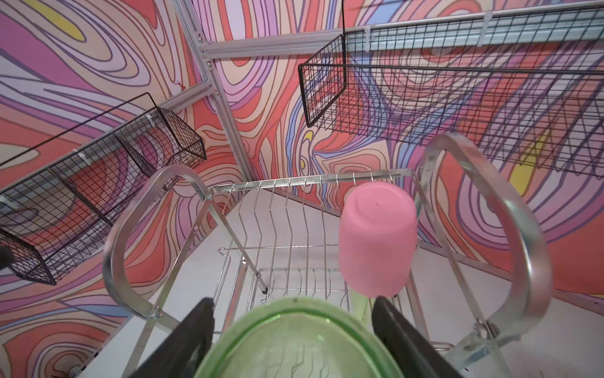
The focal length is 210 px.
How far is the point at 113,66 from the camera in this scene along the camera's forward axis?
0.466 m

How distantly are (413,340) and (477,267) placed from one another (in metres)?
0.612

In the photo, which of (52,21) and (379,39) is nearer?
(379,39)

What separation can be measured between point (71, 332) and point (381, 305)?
0.789 m

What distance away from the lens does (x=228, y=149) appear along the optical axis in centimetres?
78.1

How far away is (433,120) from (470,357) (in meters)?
0.361

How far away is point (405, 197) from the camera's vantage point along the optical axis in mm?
188

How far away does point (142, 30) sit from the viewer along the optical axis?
19.42 inches

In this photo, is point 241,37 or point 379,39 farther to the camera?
point 241,37

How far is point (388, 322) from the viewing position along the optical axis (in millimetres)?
79

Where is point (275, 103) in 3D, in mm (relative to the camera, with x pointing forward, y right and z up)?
(596, -41, 225)

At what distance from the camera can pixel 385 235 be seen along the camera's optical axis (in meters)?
0.173

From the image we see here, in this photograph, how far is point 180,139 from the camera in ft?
1.901

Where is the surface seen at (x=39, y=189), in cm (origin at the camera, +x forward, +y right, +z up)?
(40.3, -47.9, -0.1)

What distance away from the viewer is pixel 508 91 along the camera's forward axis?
0.323 meters

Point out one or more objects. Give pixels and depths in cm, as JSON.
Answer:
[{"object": "upturned pink tumbler", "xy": [376, 238], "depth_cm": 17.6}]

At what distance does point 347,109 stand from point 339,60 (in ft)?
0.355

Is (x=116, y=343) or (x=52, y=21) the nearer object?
(x=52, y=21)
